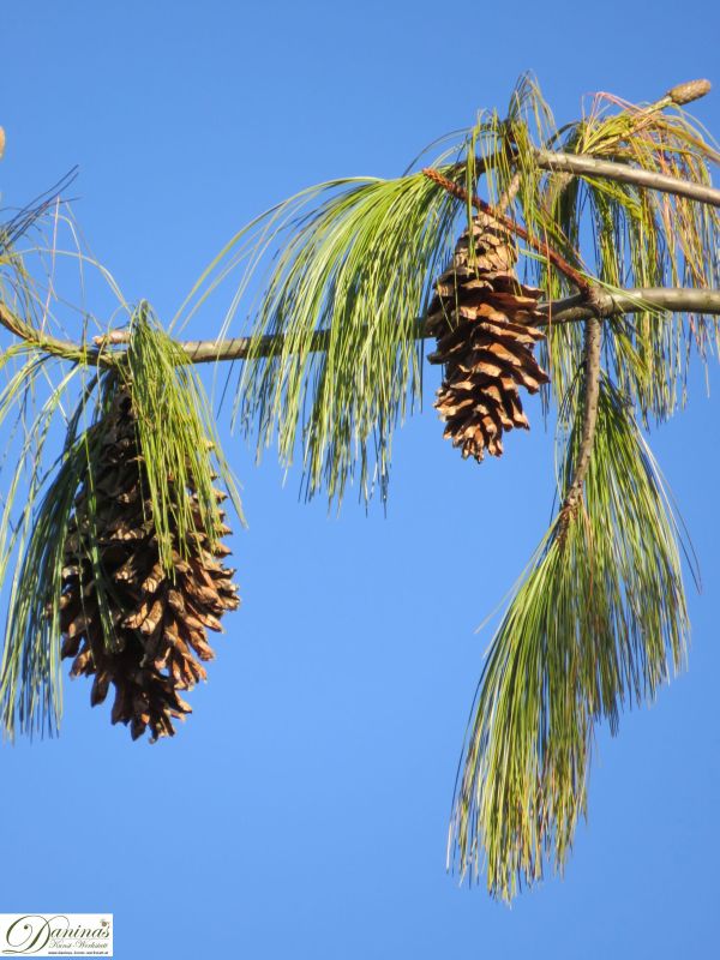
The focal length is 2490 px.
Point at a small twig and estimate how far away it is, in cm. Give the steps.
Position in the image: (587, 423)
Opposite edges: (563, 543), (599, 319)
Size in the image = √((599 − 563)² + (543 − 319)²) = 227 px
True size ≈ 14.3 cm
Distance from the camera = focal length × true size ÷ size in the image = 2490 × 14.3 ÷ 227 = 156.9 cm
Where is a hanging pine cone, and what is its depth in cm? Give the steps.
Position in the image: (137, 591)
Opposite edges: (115, 396), (156, 737)
Size in the image = √((156 − 115)² + (737 − 396)²) = 343 px
True size ≈ 19.3 cm
Distance from the camera = focal length × true size ÷ size in the image = 2490 × 19.3 ÷ 343 = 140.1 cm
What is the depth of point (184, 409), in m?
1.423
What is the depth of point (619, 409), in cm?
166.8
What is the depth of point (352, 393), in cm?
145.8
